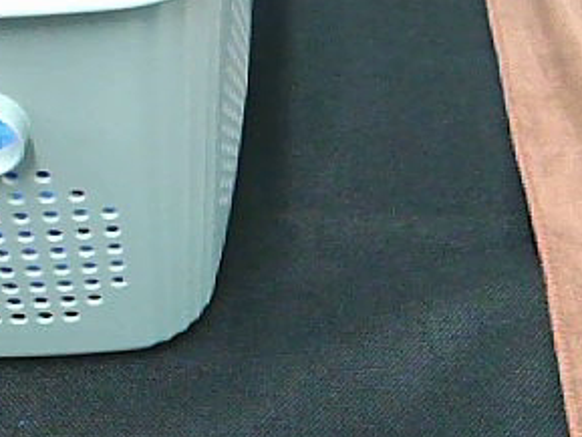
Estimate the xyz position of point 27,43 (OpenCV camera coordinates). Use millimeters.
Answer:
(-75, -50, 284)

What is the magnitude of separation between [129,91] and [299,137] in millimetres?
225

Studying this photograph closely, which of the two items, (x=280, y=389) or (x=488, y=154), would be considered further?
(x=488, y=154)

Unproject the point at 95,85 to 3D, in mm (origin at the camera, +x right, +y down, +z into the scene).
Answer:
(-59, -40, 301)

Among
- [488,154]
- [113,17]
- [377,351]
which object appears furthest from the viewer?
[488,154]

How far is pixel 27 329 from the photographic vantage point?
0.398 meters

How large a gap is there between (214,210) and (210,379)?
7.6cm

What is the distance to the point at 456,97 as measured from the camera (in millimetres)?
554

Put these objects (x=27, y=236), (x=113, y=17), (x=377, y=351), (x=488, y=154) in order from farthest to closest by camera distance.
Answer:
1. (x=488, y=154)
2. (x=377, y=351)
3. (x=27, y=236)
4. (x=113, y=17)

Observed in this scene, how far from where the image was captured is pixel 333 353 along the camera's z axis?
1.422ft

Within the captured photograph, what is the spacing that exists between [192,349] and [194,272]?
4.3 centimetres

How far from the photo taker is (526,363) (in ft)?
1.427

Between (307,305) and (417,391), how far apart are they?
0.064 metres

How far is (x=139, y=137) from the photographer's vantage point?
1.064 feet

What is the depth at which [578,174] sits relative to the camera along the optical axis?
1.693 feet

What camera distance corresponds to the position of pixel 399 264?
47.0 centimetres

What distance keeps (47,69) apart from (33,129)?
1.04 inches

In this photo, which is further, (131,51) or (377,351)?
(377,351)

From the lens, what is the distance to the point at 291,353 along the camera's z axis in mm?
432

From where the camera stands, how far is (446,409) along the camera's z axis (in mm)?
416

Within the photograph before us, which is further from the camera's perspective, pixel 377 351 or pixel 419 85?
pixel 419 85

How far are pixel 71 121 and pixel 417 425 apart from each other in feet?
0.640

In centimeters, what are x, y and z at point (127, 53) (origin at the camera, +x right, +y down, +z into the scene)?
(-4.8, -4.9, 29.4)
